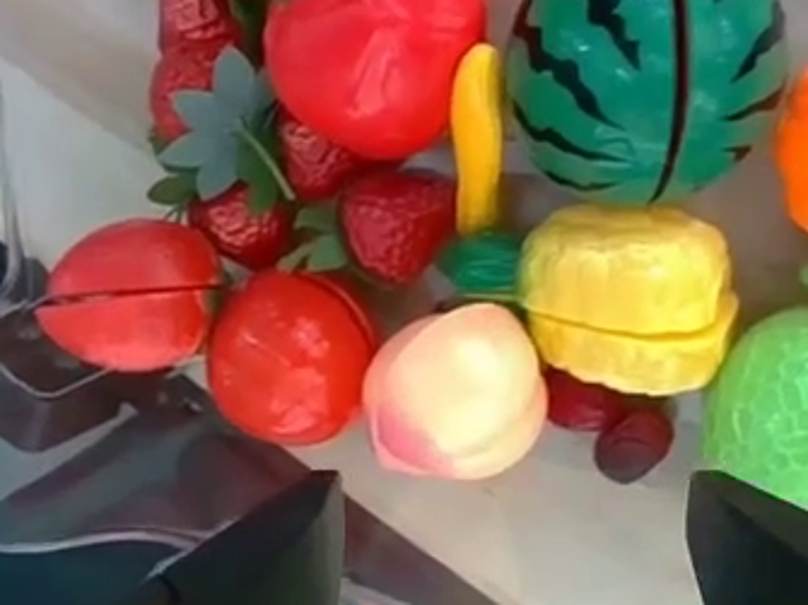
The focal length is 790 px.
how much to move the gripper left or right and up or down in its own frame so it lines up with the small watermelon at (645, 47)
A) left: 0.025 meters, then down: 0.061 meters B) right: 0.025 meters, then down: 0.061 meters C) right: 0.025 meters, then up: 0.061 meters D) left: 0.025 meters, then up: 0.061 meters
C
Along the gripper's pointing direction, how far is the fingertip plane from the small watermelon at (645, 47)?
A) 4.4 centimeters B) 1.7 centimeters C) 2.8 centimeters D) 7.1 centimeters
D
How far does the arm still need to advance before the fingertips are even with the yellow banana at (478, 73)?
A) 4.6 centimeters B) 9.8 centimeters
B
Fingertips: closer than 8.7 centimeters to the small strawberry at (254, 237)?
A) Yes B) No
B
